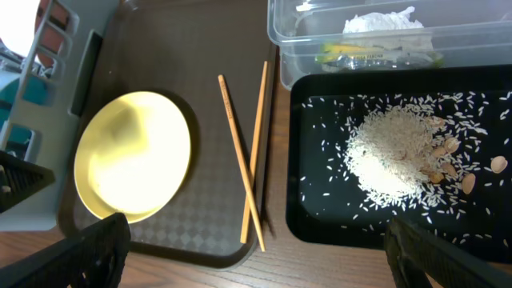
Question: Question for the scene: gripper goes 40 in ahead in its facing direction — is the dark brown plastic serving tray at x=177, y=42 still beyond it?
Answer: Nope.

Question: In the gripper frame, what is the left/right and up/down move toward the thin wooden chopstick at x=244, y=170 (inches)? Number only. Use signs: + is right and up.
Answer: -0.5, -3.8

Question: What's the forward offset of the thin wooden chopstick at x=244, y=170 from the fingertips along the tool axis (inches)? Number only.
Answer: 8.2

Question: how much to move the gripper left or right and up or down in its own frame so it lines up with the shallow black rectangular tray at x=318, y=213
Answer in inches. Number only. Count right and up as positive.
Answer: 2.9, -5.0

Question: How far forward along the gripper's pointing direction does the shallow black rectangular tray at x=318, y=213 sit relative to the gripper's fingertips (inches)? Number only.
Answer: 6.6

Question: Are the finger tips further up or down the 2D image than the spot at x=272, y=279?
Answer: Up.

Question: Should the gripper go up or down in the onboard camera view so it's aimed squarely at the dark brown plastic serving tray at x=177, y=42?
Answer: up

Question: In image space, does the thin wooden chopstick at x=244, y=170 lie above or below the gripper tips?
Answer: Above.

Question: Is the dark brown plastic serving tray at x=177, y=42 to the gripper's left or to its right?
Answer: left

